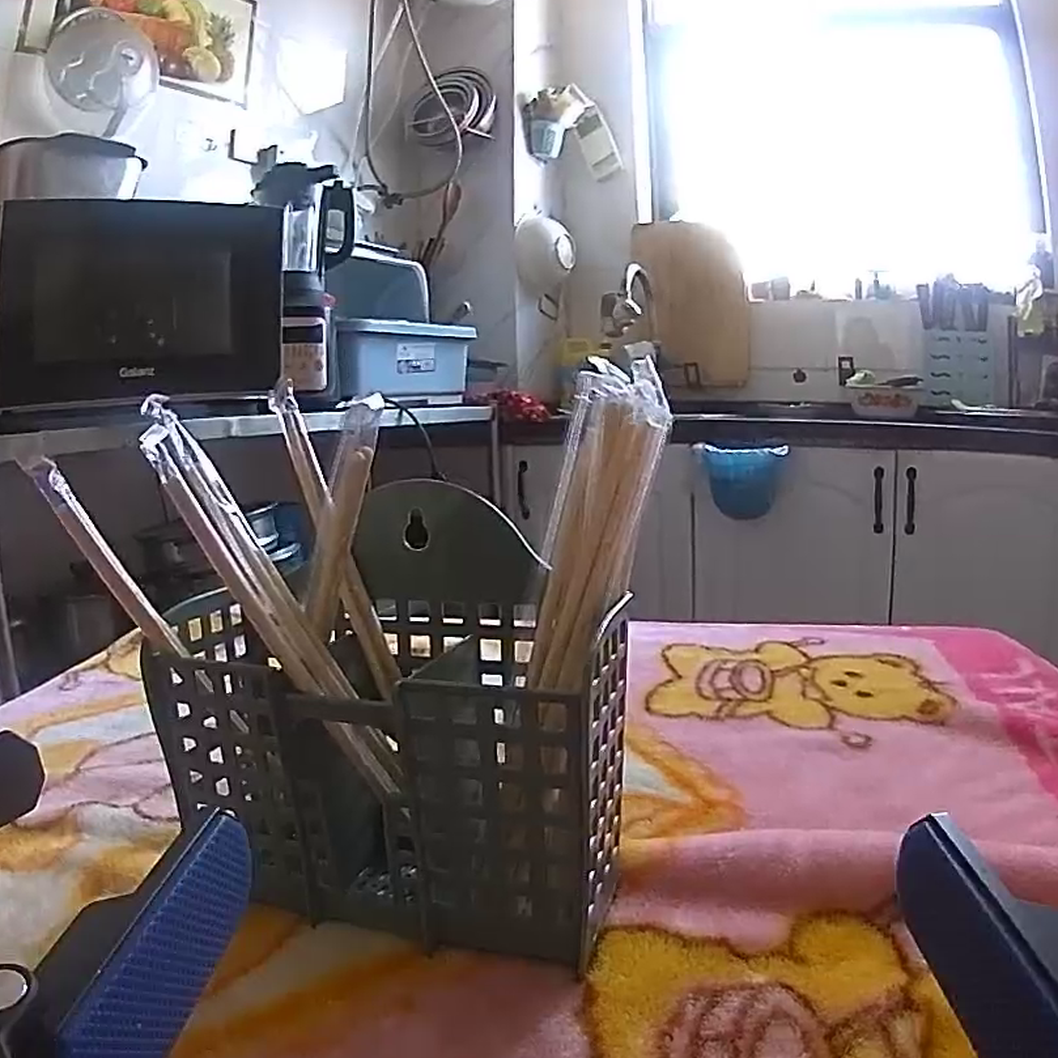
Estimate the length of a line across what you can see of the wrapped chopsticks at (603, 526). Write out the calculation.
Real size ≈ 3.2 cm
Endpoints: (553, 515), (638, 534)
Apparent size = sqrt((638 - 553)^2 + (534 - 515)^2) = 87 px
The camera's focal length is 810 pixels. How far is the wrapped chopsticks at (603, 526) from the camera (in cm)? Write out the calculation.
Distance from the camera = focal length * real size / apparent size = 810 * 3.2 / 87 = 29.8 cm
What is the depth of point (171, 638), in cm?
27.2
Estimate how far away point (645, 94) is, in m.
2.03
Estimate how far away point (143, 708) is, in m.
0.52
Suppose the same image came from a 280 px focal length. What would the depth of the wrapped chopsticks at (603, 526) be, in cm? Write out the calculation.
Distance from the camera = focal length * real size / apparent size = 280 * 3.2 / 87 = 10.3 cm
